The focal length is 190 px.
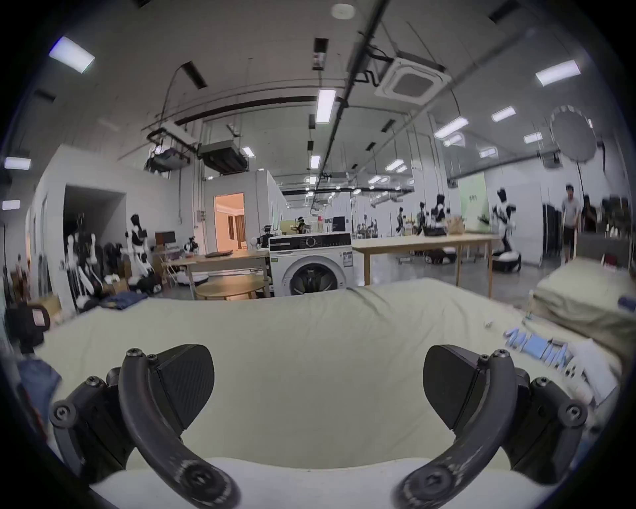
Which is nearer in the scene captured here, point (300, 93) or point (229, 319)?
point (229, 319)

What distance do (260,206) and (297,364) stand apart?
6.158 metres

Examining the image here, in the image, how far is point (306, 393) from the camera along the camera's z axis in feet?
0.947

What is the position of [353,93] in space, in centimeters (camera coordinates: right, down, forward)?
(112.1, -499.9, 439.8)

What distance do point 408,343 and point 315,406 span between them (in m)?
0.279

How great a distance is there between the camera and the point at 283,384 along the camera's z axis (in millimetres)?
315

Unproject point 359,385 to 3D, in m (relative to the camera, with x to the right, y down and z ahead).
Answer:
(0.079, 0.249, 0.298)

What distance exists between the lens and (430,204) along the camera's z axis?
5.463m

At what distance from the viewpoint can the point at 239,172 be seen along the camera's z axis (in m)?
5.709

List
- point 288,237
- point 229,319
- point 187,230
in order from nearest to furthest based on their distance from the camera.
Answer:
point 229,319
point 288,237
point 187,230

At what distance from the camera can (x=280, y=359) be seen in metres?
0.401

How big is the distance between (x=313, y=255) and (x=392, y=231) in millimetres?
6641

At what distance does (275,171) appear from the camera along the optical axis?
8.259 metres

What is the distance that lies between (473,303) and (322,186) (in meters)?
8.326

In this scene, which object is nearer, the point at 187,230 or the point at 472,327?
the point at 472,327

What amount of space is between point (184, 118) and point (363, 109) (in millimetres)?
5655

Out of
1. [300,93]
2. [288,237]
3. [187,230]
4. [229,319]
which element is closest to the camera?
[229,319]

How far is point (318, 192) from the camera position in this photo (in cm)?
777.3

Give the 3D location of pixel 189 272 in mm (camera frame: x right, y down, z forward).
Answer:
(-1202, 168, 1504)

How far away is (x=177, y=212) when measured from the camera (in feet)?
15.985

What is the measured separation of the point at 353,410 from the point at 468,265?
423.7 centimetres

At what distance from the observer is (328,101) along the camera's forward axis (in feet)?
9.438
